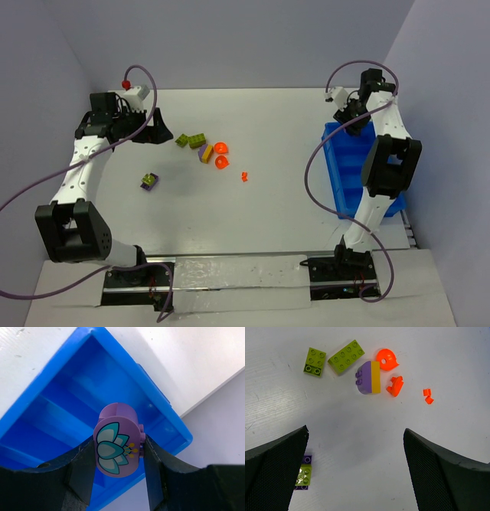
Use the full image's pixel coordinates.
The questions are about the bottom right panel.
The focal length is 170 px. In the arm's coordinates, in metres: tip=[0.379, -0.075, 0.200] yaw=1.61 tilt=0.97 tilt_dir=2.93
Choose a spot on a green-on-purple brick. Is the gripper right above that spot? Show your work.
Green-on-purple brick: pixel (303, 475)
Spot straight below the gripper: (326, 423)
Offset right in the picture ~ -0.042 m
Offset up in the picture ~ -0.086 m
Picture right, in the arm's axes = (cos(yaw), sin(yaw)) = (cos(1.61), sin(1.61)) = (-0.039, 0.999)
Picture up, in the arm's axes = (-sin(yaw), cos(yaw)) = (-0.999, -0.039)
Move = offset right * picture right + offset up * picture up = -0.042 * (-0.039, 0.999) + (-0.086) * (-0.999, -0.039) = (0.088, -0.039) m
New position = tip + move = (0.379, -0.075) + (0.088, -0.039) = (0.467, -0.114) m
Length of the move = sqrt(0.088**2 + (-0.039)**2) = 0.096 m
Lined up (within 0.02 m)? 0.096 >= 0.02, so no
